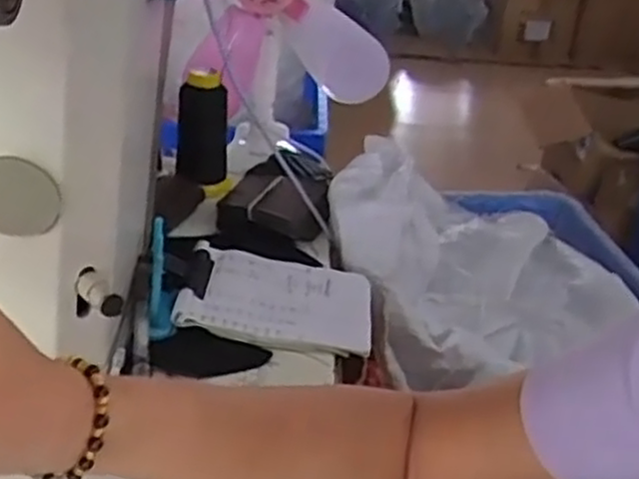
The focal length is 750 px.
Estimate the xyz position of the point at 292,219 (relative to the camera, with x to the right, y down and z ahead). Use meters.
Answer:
(-0.023, -0.018, 0.641)

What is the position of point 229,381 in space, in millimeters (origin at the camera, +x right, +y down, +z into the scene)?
(-62, 97, 511)

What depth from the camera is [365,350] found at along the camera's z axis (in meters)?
0.541

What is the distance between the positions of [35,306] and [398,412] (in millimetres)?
225

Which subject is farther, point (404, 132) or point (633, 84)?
point (404, 132)

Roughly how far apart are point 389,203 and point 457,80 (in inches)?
85.30

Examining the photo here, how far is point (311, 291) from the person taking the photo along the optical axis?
586 mm

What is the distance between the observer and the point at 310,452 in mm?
351

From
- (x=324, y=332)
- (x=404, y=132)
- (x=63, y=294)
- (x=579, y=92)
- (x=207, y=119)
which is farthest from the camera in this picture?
(x=404, y=132)

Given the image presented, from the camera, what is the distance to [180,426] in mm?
299

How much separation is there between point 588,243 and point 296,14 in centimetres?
53.9

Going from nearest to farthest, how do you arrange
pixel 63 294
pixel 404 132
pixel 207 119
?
pixel 63 294, pixel 207 119, pixel 404 132

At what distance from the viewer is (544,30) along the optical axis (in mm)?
2390

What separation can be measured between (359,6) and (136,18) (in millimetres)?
2355

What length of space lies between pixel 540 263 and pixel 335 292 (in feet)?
1.543

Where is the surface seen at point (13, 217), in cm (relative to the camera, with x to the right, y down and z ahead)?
(-16.6, -1.2, 41.1)

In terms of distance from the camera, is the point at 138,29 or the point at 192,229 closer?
the point at 138,29

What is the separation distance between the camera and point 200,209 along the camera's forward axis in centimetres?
68.3

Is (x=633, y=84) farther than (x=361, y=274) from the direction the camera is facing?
Yes

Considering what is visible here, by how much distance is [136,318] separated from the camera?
1.737ft

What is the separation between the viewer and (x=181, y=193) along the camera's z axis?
2.247ft

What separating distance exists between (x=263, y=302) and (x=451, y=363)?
0.666 feet

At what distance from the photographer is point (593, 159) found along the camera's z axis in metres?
1.667
